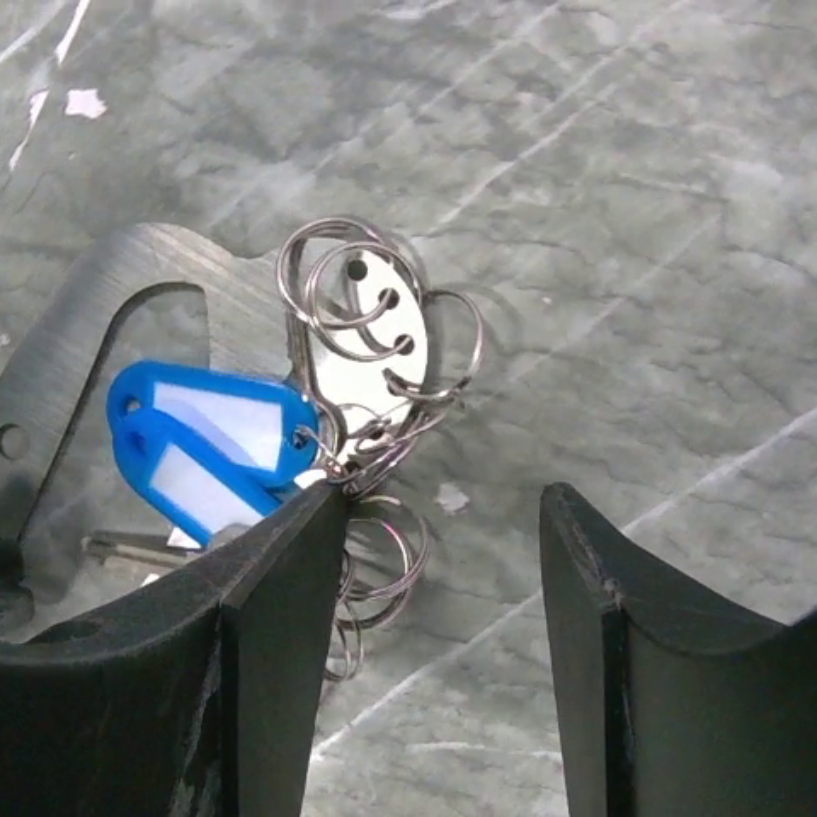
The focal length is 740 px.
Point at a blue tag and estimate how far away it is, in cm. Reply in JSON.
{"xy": [245, 412], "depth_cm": 15.1}
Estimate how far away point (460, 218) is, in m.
0.147
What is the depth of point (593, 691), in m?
0.083
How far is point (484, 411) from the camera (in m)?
0.152
